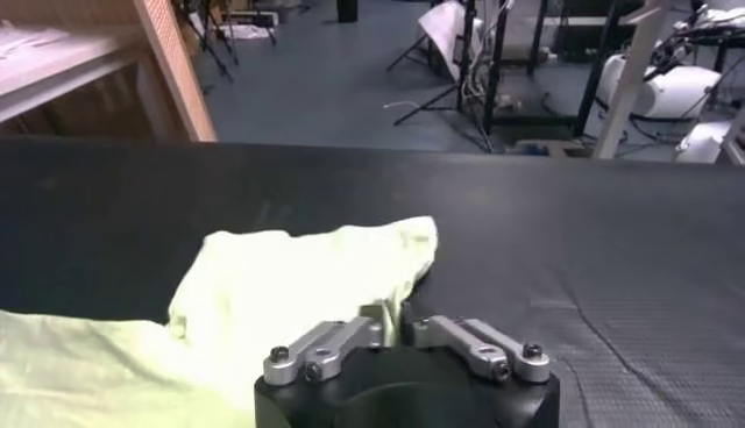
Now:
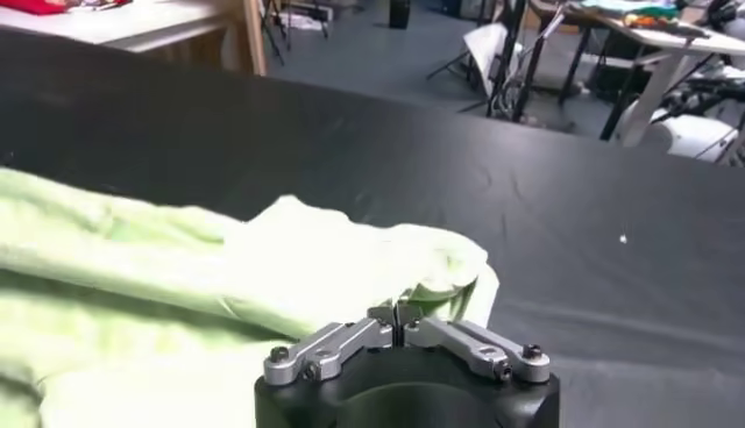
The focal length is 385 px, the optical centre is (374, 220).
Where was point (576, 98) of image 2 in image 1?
[545, 65]
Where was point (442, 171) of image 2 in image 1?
[442, 289]
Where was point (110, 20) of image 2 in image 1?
out of view
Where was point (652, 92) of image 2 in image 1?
[640, 52]
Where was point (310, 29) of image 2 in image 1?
[256, 38]
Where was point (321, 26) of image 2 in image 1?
[268, 32]
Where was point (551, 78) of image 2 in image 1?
[515, 49]
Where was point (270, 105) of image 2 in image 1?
[155, 195]
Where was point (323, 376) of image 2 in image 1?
moved
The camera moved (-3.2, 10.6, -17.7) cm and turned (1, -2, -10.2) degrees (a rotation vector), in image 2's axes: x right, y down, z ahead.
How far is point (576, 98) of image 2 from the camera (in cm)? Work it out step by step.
In image 1: (545, 65)
Lens distortion: small
With the camera's turn undone = (545, 65) rotated by (-1, 2, 10.2) degrees = (585, 104)
Parallax in x = 585 - 576 = 9 px, too small to triangulate
Estimated depth: about 313.8 cm
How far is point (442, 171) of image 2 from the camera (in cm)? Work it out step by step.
In image 1: (442, 289)
Lens distortion: small
With the camera's turn undone = (442, 289) rotated by (-1, 2, 10.2) degrees = (442, 309)
Parallax in y = 309 - 171 = 138 px
Pixels from centre = 309 - 220 = 89 px
Depth = (focal length * move down - pixels from centre * move ahead) / parallax = (385 * 10.6 - 89 * (-17.7)) / 138 = (4081 - (-1575.3)) / 138 = 5656.3 / 138 = 41.0 cm
